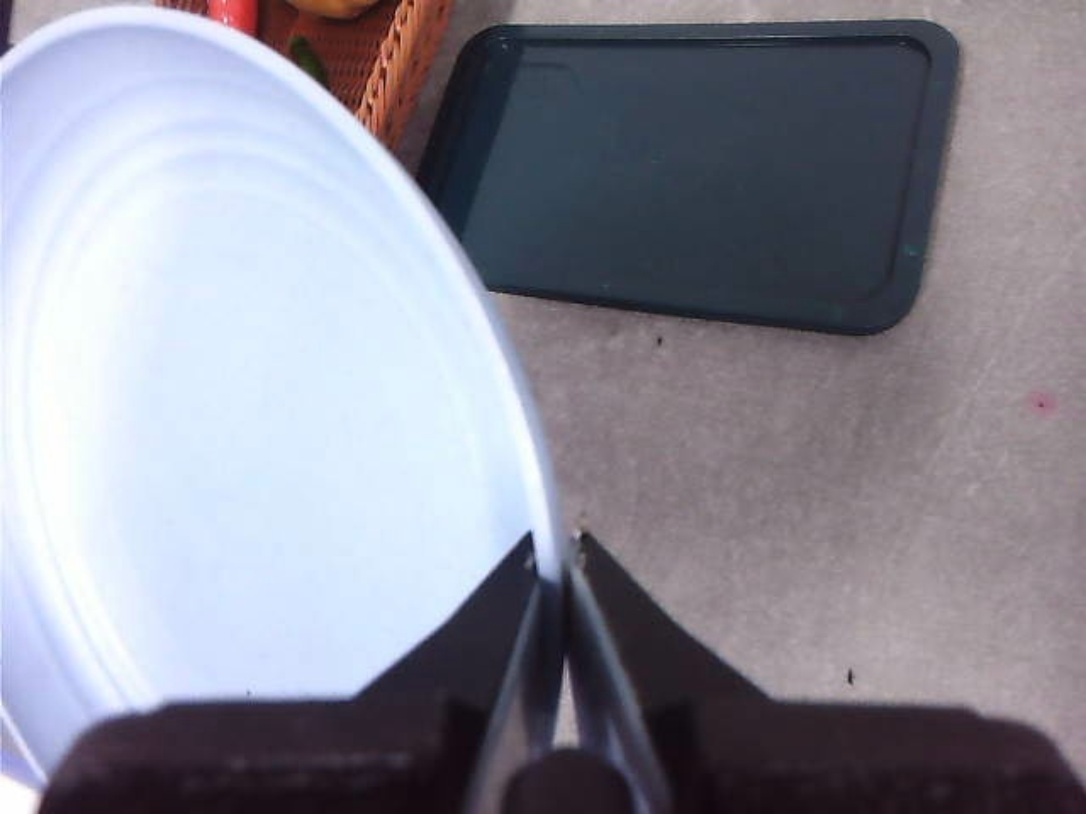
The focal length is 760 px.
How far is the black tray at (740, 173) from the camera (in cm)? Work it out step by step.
Physical size ≈ 26.7 cm
Edge pixels: (435, 127), (935, 182)
Size in the image = sqrt((935 - 435)^2 + (182 - 127)^2) = 503 px
Distance from the camera = focal length * physical size / size in the image = 760 * 26.7 / 503 = 40.3 cm
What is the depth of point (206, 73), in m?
0.140
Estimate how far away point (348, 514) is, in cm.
16.1
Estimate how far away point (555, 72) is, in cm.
43.7
